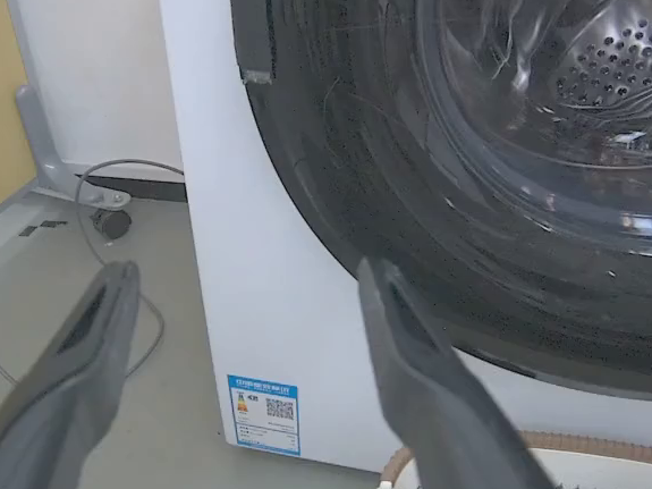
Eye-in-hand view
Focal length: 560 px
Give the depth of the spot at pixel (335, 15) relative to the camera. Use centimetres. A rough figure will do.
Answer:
30 centimeters
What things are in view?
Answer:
A washing machine, a label with a QR code, a thin cable, a caster wheel, two gripper fingers and the rim of a basket-like container.
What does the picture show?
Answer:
A robot gripper's two dark fingers are held in front of a white front-loading washing machine with a dark round door.
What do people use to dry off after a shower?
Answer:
A towel
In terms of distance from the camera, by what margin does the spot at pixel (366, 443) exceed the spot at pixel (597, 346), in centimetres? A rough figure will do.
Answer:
16 centimeters
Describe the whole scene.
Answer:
A white front-loading washing machine with a large dark round door stands on a grey floor, with a blue-edged label near its bottom corner. A thin grey cable and a caster wheel on a light-coloured base are to the left, and part of a container with a brown rim shows at the bottom right. Two dark gripper fingers reach into the view from below.
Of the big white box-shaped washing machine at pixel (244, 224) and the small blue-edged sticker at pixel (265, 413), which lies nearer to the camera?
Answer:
the big white box-shaped washing machine
